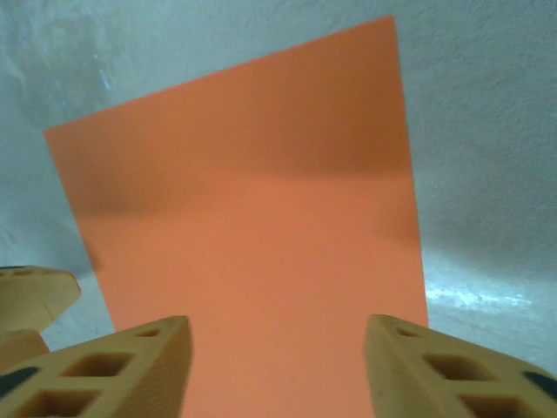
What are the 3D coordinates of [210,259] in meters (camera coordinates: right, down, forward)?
(-0.032, 0.025, 0.164)

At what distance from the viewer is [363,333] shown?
0.443 ft

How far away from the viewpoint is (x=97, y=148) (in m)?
0.177

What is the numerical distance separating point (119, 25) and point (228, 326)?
0.146m

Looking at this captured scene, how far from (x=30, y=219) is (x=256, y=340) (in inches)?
7.30

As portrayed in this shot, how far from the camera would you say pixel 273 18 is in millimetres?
113

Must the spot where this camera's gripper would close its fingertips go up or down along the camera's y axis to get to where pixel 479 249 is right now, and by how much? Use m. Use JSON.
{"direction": "up", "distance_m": 0.021}

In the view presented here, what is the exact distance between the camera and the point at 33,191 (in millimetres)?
223

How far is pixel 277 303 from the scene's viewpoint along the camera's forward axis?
15.2cm

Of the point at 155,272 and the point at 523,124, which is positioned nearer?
the point at 523,124

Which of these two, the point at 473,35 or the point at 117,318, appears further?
the point at 117,318

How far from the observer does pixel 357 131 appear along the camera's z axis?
11.1 centimetres

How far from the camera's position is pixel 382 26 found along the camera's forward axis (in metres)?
0.099

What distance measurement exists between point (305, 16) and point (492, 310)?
111mm

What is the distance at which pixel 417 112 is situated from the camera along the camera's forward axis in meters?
0.101

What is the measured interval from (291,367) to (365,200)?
0.301ft

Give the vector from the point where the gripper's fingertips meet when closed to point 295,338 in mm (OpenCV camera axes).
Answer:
(8, 25, 60)

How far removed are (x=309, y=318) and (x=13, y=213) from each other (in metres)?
0.233

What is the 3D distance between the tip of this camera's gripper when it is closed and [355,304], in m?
0.049

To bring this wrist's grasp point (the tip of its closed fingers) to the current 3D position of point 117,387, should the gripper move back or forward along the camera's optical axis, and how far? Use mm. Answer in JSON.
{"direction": "back", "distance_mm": 35}

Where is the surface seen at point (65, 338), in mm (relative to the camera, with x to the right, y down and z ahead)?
(-170, 106, 273)

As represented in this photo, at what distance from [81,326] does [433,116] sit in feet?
0.887

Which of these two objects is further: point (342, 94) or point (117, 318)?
point (117, 318)

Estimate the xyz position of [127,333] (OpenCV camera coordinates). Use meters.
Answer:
(-0.034, 0.029, 0.079)

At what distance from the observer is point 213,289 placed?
16.9 centimetres

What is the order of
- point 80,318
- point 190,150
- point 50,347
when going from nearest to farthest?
1. point 190,150
2. point 80,318
3. point 50,347

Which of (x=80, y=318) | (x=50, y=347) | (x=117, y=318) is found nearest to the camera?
(x=117, y=318)
